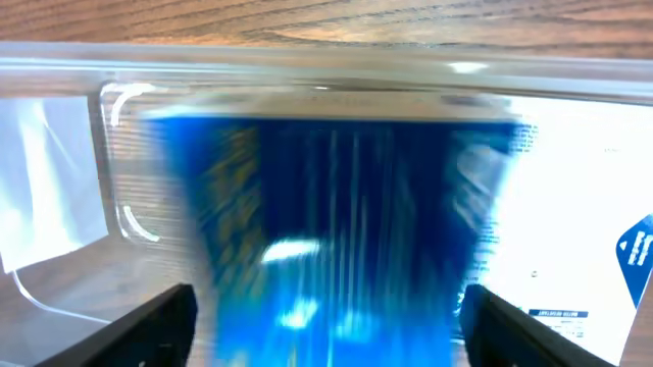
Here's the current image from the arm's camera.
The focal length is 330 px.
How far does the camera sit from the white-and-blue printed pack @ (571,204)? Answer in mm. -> 171 mm
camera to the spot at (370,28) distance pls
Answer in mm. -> 166 mm
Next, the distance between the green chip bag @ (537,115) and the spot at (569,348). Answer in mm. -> This image doesn't seem to have a green chip bag in it.
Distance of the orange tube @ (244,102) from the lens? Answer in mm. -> I can't tell, because I don't see any orange tube.
